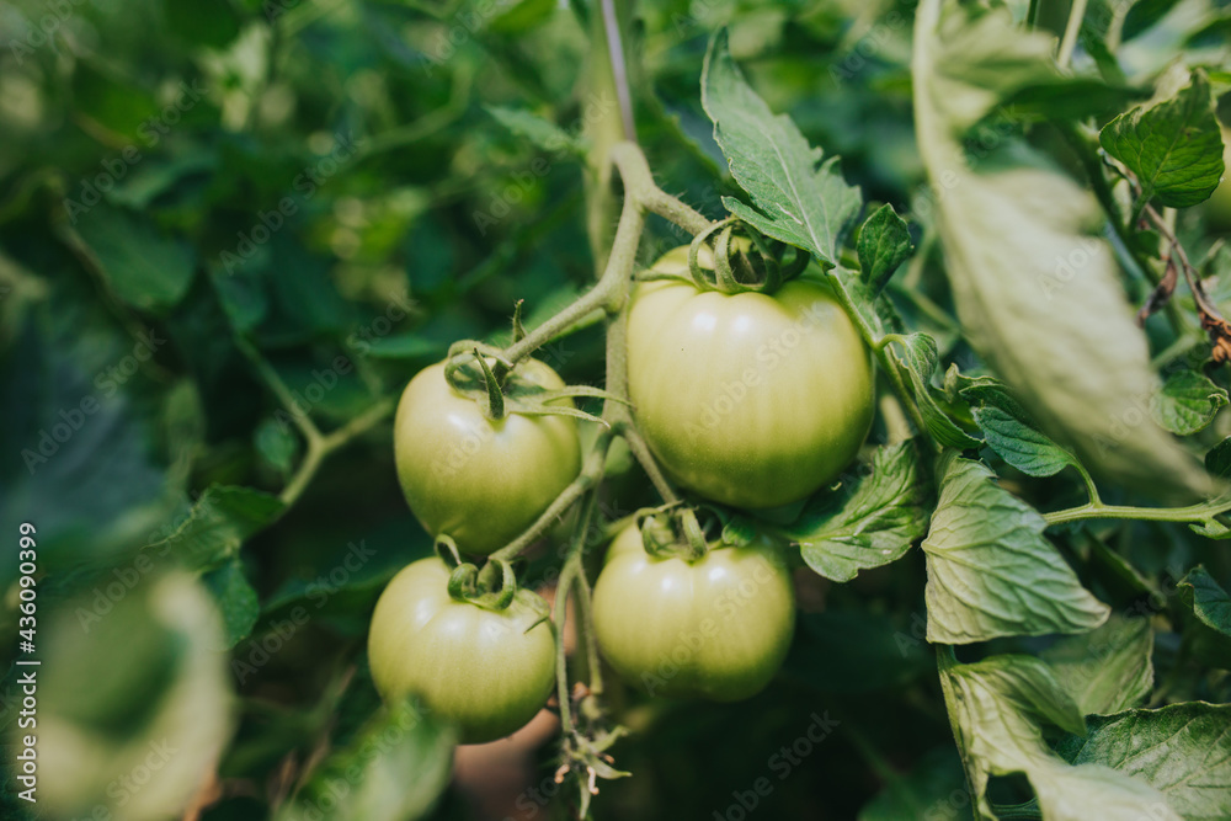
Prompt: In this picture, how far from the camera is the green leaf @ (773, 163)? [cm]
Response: 26.5 cm.

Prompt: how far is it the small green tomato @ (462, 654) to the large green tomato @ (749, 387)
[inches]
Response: 4.2 in.

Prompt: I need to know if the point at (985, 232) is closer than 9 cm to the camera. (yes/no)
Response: No.

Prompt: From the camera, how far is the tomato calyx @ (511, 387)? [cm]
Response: 26.7 cm.

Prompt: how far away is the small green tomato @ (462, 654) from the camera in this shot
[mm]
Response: 253 mm.

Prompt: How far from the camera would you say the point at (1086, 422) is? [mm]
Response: 188 mm.

